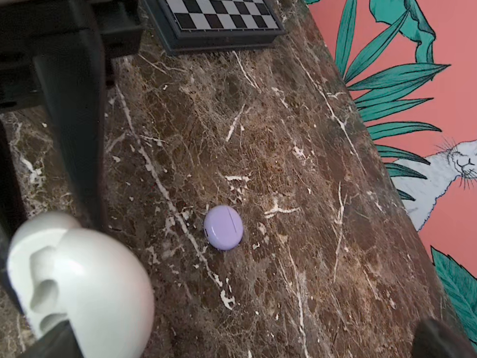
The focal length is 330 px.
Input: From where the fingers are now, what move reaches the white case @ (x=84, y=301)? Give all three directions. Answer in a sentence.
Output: I can touch the white case with my fingertips by moving 4.4 centimetres to the left, 1.2 centimetres up and 0.0 centimetres back.
